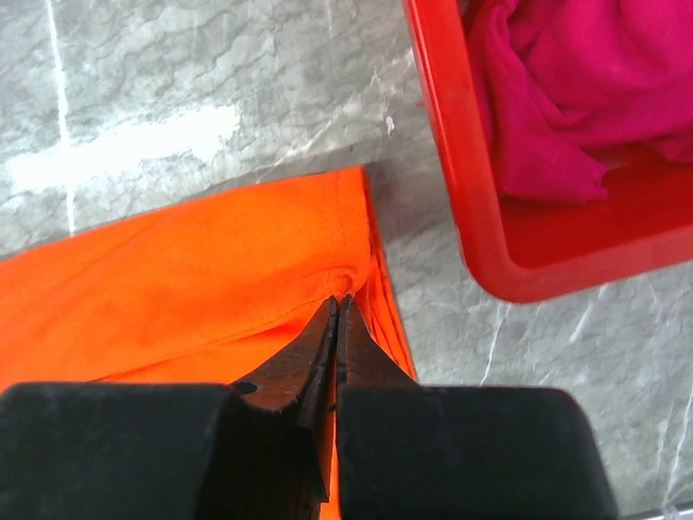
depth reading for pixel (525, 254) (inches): 6.0
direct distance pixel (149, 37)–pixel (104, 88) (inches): 1.3
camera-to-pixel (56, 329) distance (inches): 8.6
